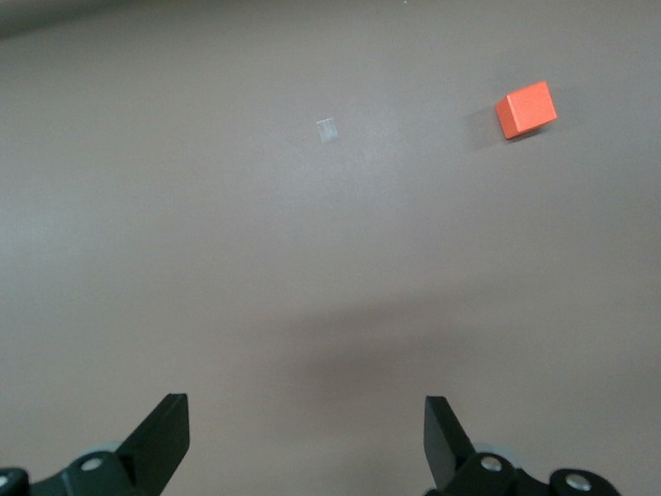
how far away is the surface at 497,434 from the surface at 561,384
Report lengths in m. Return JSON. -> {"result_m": 0.116}
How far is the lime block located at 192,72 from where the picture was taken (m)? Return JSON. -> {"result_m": null}
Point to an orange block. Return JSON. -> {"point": [526, 110]}
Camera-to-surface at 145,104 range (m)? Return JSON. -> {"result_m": 0.576}
